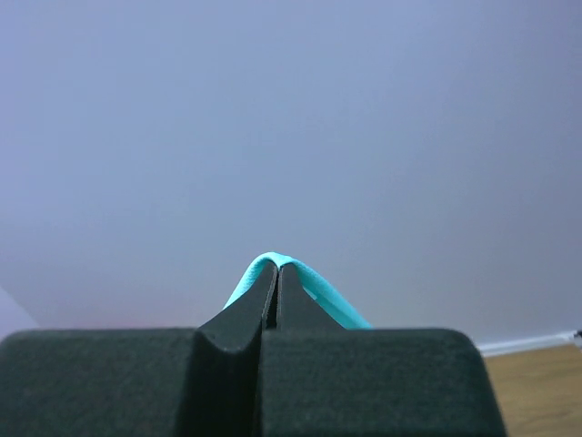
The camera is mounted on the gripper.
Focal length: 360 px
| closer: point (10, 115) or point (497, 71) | Point (497, 71). |
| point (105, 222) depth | 27.6 inches. |
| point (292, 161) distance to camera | 23.5 inches. |
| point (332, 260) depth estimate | 26.8 inches. |
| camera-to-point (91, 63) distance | 21.8 inches. |
